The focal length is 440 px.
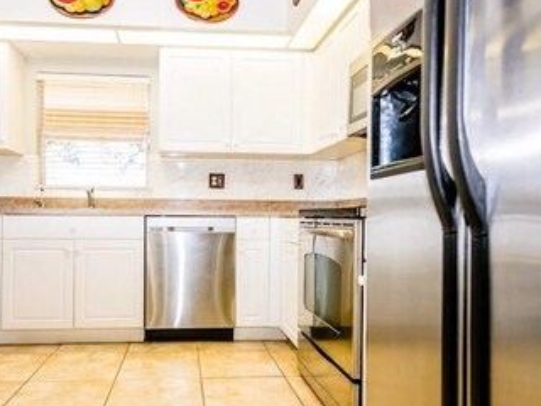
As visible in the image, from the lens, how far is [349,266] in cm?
181

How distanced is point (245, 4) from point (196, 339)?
2417 mm

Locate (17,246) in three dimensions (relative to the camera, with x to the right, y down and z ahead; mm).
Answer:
(-1742, 294, 2751)

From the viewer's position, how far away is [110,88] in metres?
3.55

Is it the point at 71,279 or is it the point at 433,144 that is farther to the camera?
the point at 71,279

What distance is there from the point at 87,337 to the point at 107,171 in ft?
4.50

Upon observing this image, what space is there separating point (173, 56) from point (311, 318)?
2.21 m

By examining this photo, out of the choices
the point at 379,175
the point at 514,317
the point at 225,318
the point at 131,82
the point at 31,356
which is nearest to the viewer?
the point at 514,317

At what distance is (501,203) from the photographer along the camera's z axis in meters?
0.71

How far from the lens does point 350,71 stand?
8.39 feet

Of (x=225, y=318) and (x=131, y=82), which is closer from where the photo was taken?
(x=225, y=318)

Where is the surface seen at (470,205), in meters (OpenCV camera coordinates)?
(0.30, 0.01, 0.73)

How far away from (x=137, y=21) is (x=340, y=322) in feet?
7.90

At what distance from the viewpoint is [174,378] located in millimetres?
2320

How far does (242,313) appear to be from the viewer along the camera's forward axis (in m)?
3.09

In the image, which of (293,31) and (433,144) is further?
(293,31)

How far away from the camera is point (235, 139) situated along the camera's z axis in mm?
3385

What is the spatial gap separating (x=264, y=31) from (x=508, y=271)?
2.84m

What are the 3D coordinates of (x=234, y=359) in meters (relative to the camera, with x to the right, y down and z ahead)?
(-0.25, 0.98, 2.70)

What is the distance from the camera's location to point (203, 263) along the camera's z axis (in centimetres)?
301

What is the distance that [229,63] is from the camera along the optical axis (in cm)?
338

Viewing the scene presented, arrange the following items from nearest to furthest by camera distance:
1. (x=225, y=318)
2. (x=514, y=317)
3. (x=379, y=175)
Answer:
(x=514, y=317) → (x=379, y=175) → (x=225, y=318)

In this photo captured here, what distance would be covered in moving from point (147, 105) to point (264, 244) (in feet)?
5.15
